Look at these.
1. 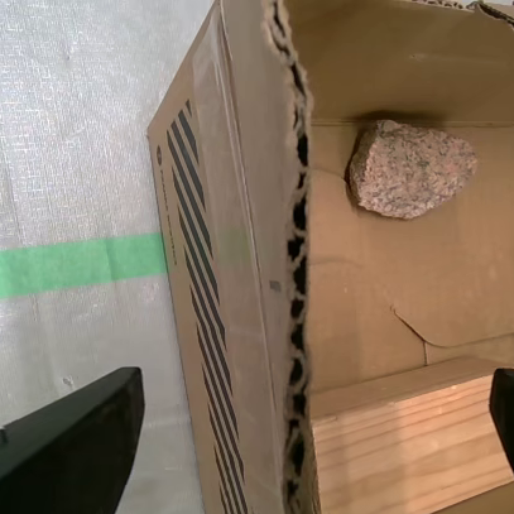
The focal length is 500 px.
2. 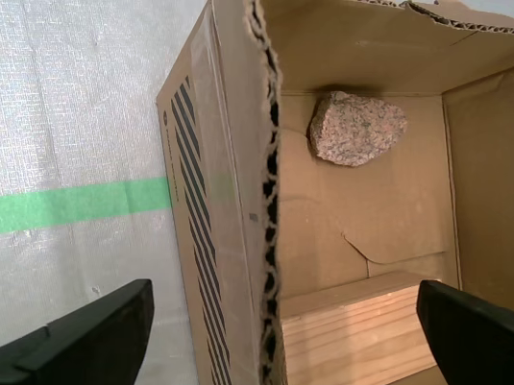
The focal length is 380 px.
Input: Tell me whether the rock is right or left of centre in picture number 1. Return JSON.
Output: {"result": "right"}
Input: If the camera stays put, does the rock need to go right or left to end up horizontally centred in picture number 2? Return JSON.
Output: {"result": "left"}
